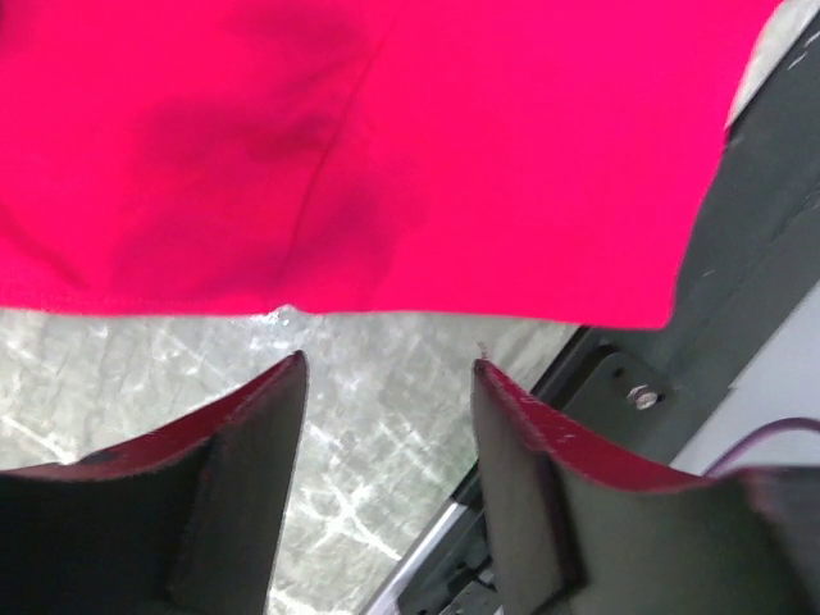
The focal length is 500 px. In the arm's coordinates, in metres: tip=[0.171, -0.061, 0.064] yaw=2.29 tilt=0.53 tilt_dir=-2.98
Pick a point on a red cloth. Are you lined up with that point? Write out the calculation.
Red cloth: at (212, 156)
Going straight down, the gripper lands at: (352, 296)
Offset right in the image ≈ -0.044 m
Offset up in the image ≈ 0.056 m
Image right, in the arm's axes = (cos(yaw), sin(yaw)) = (cos(2.29), sin(2.29)) = (-0.659, 0.752)
Image up, in the arm's axes = (-sin(yaw), cos(yaw)) = (-0.752, -0.659)
Move = offset right × image right + offset up × image up = -0.044 × (-0.659, 0.752) + 0.056 × (-0.752, -0.659) = (-0.013, -0.070) m
New position = tip + move = (0.171, -0.061) + (-0.013, -0.070) = (0.158, -0.131) m
Distance to move = √((-0.013)² + (-0.070)²) = 0.071 m
Lined up (within 0.02 m)? 0.071 ≥ 0.02, so no
